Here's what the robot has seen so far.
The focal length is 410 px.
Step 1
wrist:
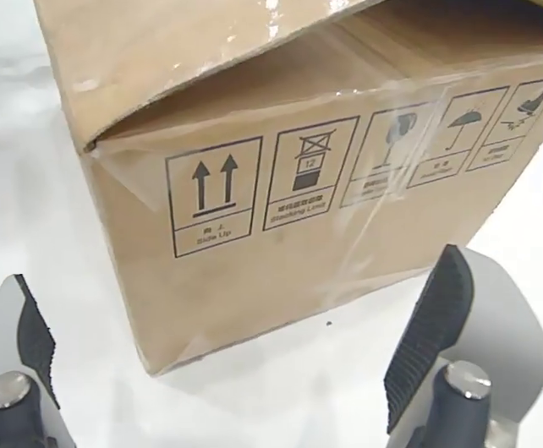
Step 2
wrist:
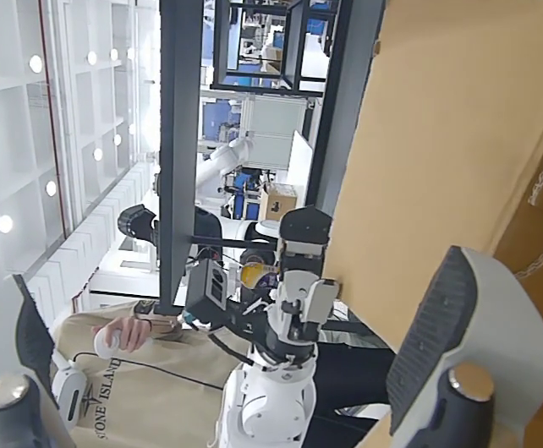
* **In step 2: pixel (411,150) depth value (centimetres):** 25
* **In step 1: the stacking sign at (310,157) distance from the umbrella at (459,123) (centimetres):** 7
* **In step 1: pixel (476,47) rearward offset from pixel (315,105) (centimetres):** 3
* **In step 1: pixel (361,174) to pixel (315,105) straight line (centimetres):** 5
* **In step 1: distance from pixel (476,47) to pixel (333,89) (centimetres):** 7
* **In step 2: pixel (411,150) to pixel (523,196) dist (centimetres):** 7
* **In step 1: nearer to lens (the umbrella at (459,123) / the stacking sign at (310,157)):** stacking sign
